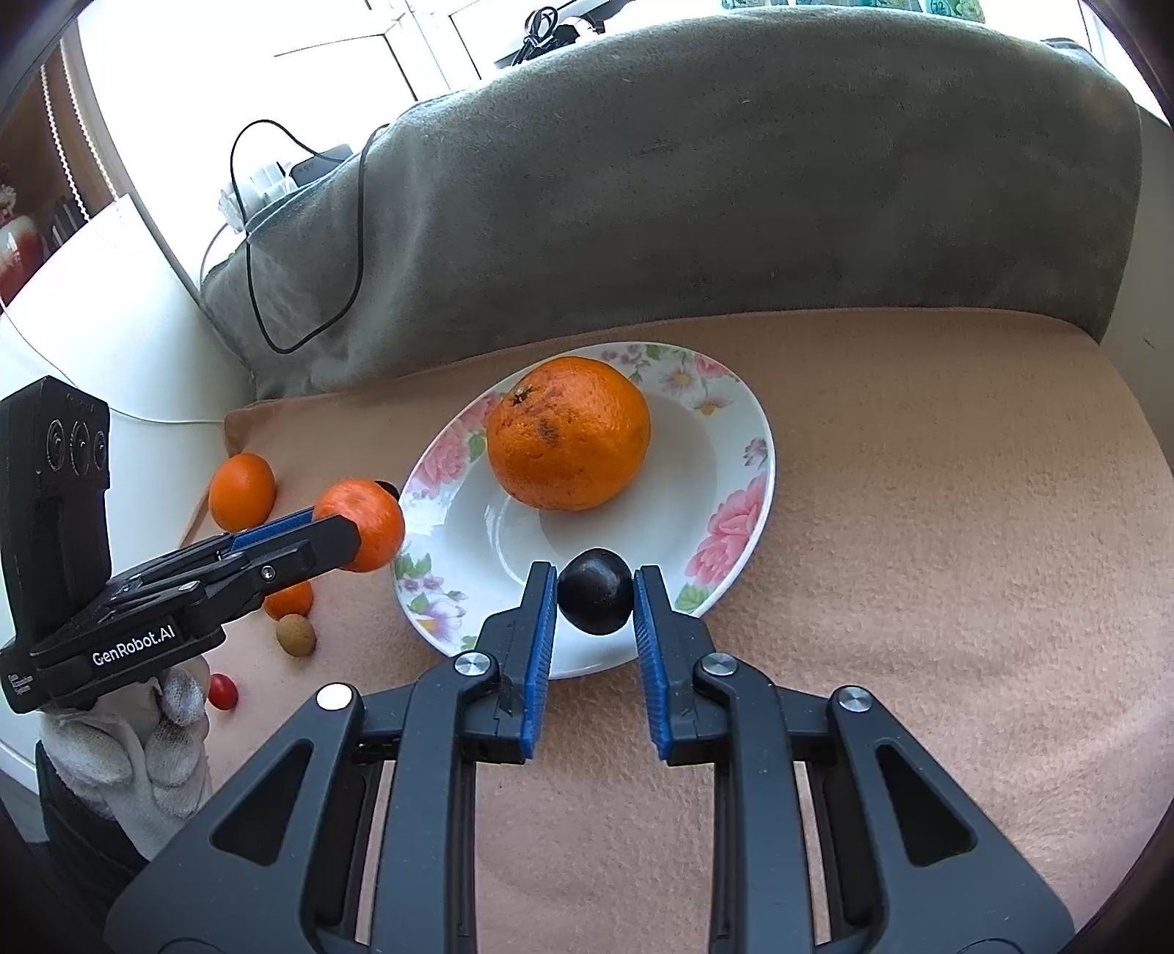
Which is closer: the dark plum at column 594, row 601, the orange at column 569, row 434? The dark plum.
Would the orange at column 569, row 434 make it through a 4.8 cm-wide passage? No.
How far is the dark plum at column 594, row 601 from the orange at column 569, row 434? 7.5 cm.
